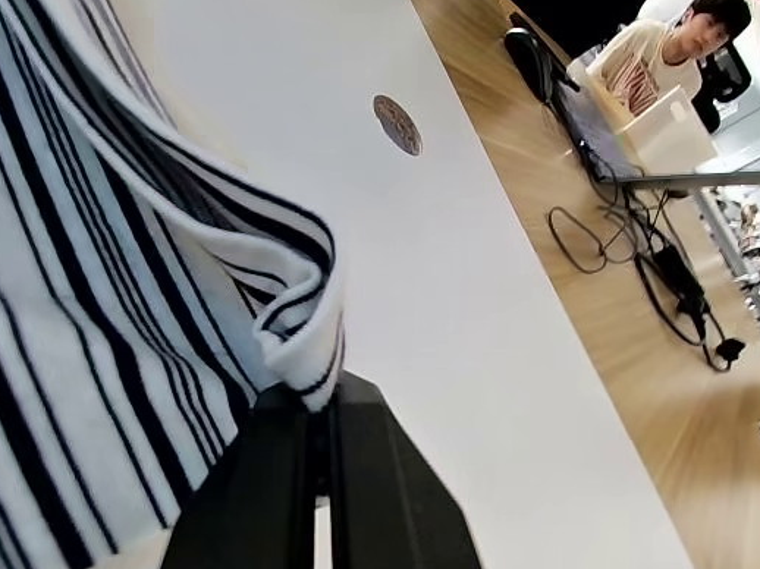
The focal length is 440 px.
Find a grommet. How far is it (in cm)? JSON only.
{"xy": [395, 125], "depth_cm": 31.2}
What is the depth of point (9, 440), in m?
0.100
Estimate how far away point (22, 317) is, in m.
0.110
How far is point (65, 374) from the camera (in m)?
0.109
